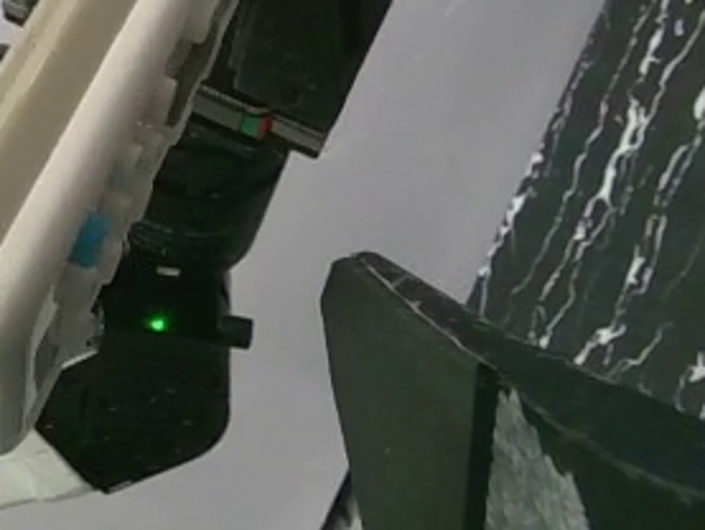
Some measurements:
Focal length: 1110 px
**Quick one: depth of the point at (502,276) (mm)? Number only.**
778

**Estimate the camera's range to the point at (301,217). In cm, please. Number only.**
78.9

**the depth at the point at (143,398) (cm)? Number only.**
35.1

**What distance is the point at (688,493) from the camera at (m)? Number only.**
0.072

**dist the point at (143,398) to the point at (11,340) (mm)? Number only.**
241

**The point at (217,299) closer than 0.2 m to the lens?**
nope

